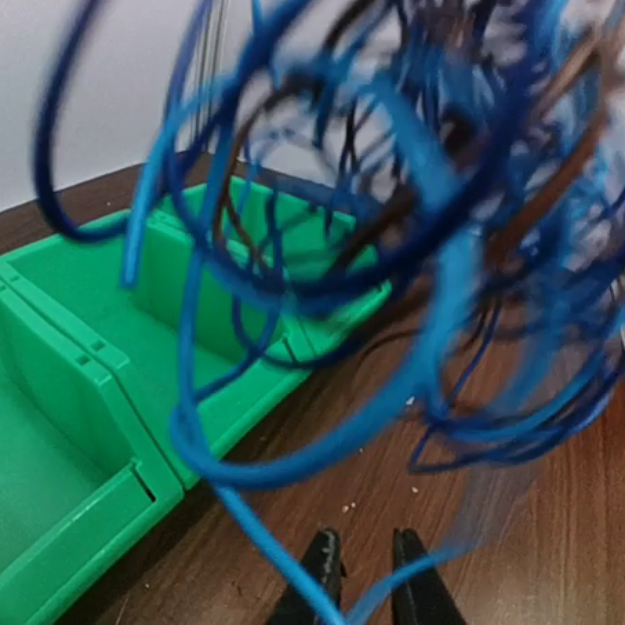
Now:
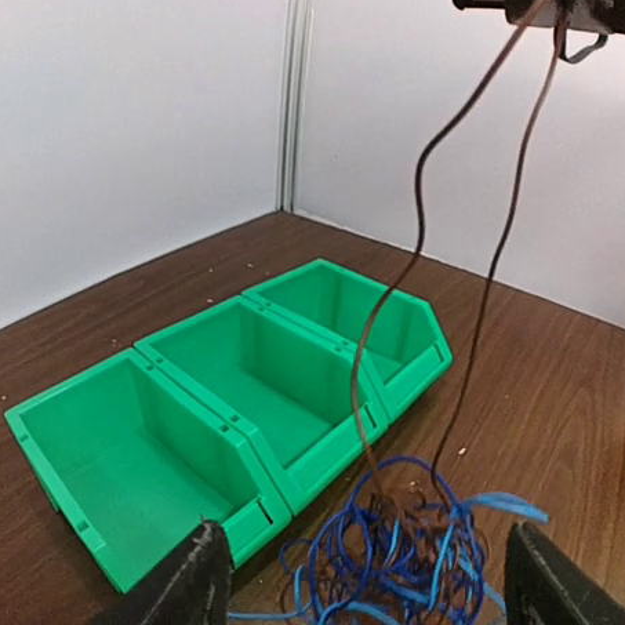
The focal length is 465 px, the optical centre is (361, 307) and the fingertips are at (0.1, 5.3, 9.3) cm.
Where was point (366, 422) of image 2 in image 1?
[284, 360]
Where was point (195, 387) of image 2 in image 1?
[54, 309]
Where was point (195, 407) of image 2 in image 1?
[48, 334]
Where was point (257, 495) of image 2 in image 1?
[131, 460]
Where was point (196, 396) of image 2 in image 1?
[52, 320]
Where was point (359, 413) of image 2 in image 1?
[275, 347]
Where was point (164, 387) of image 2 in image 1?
[14, 309]
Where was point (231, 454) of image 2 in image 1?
[92, 398]
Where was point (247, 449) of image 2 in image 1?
[114, 389]
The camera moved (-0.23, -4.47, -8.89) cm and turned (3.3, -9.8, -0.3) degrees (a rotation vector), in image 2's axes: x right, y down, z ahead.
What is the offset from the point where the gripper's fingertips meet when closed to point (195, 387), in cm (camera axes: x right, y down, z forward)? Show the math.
In image 1: (54, 309)
Lens distortion: too large to triangulate
Depth by eye ≈ 31.3 cm
Right of the camera ≈ -11.8 cm
Down from the camera ≈ 5.6 cm
Offset = (right, down, depth) - fingertips = (-11.8, 5.6, 31.3) - (0.1, 5.3, 9.3) = (-11.9, 0.3, 22.0) cm
Between the fingers? no
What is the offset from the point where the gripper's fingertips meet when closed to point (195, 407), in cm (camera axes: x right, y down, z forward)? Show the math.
In image 1: (48, 334)
Lens distortion: too large to triangulate
Depth by eye ≈ 29.8 cm
Right of the camera ≈ -11.3 cm
Down from the camera ≈ 6.8 cm
Offset = (right, down, depth) - fingertips = (-11.3, 6.8, 29.8) - (0.1, 5.3, 9.3) = (-11.4, 1.5, 20.5) cm
Between the fingers? no
